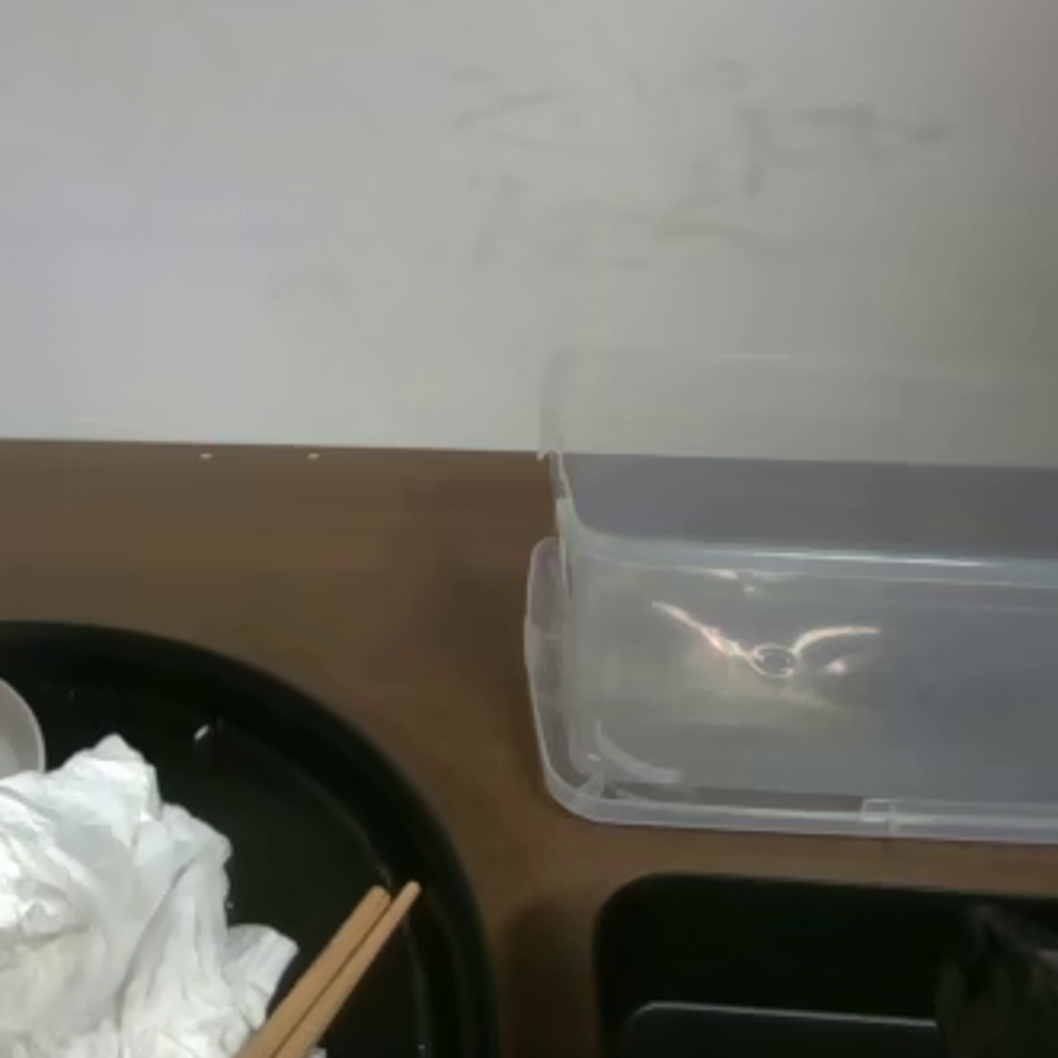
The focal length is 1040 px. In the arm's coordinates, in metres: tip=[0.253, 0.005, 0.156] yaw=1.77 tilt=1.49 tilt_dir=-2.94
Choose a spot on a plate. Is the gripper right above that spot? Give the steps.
Plate: pixel (17, 733)
Going straight down, the gripper lands: below the picture
Error right in the picture ≈ -0.147 m
Error up in the picture ≈ 0.221 m
Picture right, in the arm's axes = (cos(yaw), sin(yaw)) = (cos(1.77), sin(1.77)) = (-0.198, 0.980)
Picture up, in the arm's axes = (-sin(yaw), cos(yaw)) = (-0.980, -0.198)
Move = error right × picture right + error up × picture up = -0.147 × (-0.198, 0.980) + 0.221 × (-0.980, -0.198) = (-0.187, -0.188) m
Target = tip + move = (0.253, 0.005) + (-0.187, -0.188) = (0.066, -0.183) m
Length of the move = √((-0.187)² + (-0.188)²) = 0.265 m
Lined up (within 0.02 m)? 0.265 ≥ 0.02, so no
